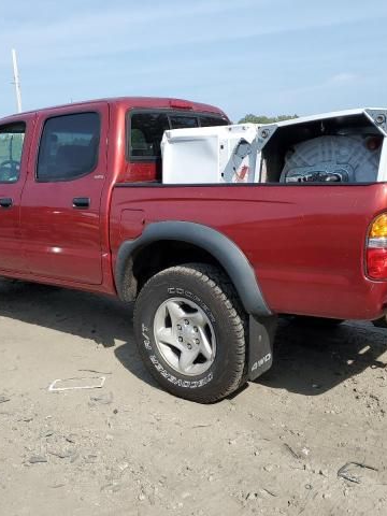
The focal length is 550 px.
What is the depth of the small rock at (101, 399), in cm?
351.4
